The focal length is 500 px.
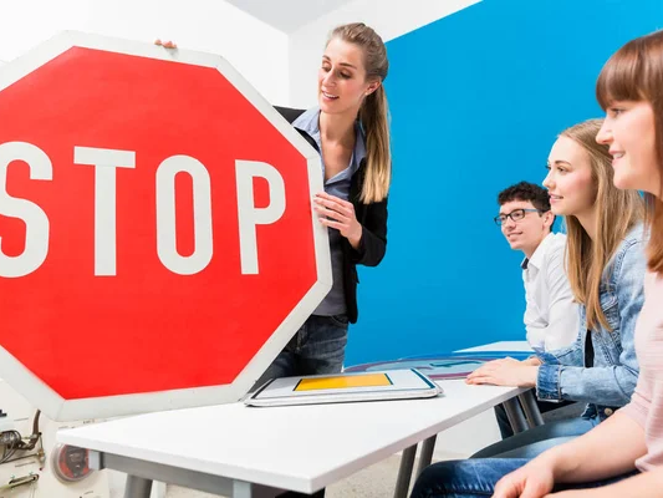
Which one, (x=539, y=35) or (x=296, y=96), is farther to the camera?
(x=296, y=96)

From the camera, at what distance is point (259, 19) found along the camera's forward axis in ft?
10.6

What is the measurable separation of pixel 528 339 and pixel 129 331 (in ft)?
5.64

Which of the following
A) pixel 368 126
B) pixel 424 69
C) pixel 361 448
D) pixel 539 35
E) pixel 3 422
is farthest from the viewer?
pixel 424 69

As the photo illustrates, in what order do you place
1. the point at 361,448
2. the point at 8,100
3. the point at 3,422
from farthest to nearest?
the point at 3,422
the point at 8,100
the point at 361,448

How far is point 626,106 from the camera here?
0.63 metres

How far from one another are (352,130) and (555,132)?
144 centimetres

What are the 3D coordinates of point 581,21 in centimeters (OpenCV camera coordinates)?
(110, -99, 216)

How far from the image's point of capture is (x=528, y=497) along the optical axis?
23.2 inches

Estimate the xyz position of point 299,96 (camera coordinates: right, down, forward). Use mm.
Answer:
(-218, -1030, 3379)

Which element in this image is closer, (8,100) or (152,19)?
(8,100)

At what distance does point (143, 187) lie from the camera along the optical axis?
73 centimetres

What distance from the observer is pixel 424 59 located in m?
2.75

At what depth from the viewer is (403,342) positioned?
268 cm

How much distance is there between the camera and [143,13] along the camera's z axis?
100 inches

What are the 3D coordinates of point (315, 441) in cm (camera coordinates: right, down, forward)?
(-2, 21, 54)

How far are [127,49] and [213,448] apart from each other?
59 cm

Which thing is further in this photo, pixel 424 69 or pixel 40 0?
pixel 424 69

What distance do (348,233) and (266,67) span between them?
265cm

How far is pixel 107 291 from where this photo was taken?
26.7 inches

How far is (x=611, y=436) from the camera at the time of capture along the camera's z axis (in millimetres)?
672

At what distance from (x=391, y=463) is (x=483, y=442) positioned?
20.3 inches

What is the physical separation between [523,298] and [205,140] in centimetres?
187
